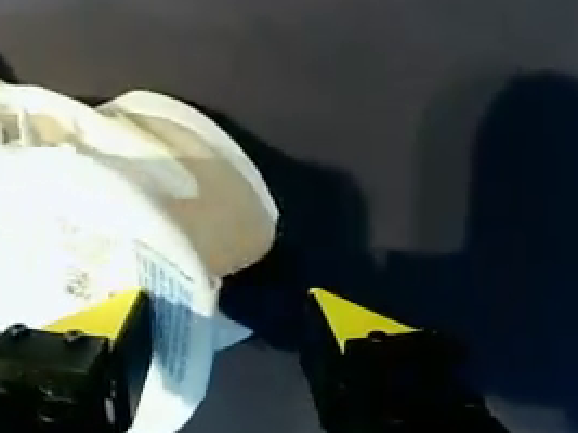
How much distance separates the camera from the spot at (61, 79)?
22.5 cm or so.
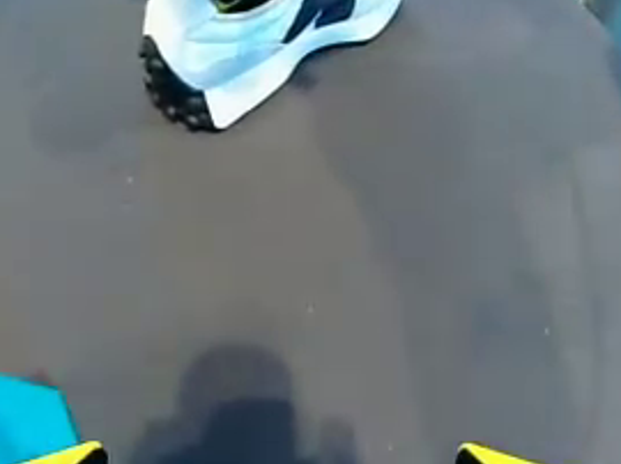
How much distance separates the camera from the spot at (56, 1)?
39.6 cm or so.
